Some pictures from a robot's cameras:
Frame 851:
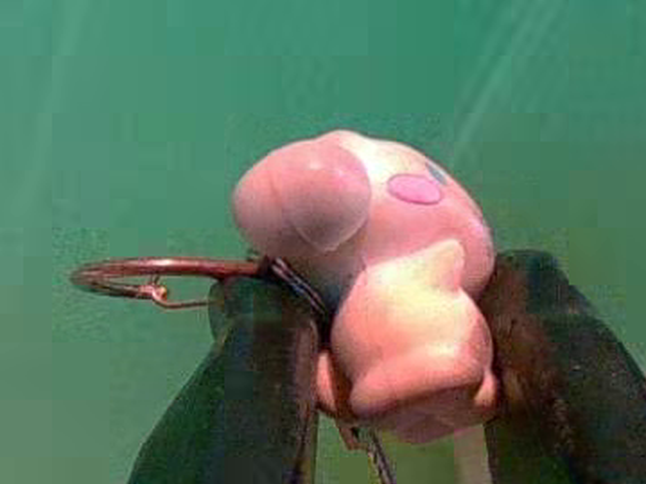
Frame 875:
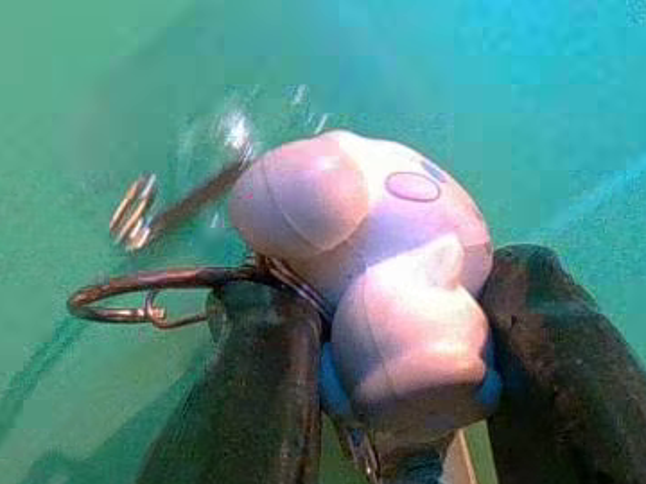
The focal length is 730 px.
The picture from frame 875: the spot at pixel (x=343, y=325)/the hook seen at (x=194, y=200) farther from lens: The hook seen at (x=194, y=200).
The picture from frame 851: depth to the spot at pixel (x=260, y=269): 9.1 cm.
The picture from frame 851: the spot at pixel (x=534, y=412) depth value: 7.1 cm.
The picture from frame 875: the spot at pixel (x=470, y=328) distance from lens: 8.5 cm.
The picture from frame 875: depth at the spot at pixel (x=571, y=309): 7.9 cm.
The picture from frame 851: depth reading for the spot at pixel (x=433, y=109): 11.9 cm.
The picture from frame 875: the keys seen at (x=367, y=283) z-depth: 8.8 cm.
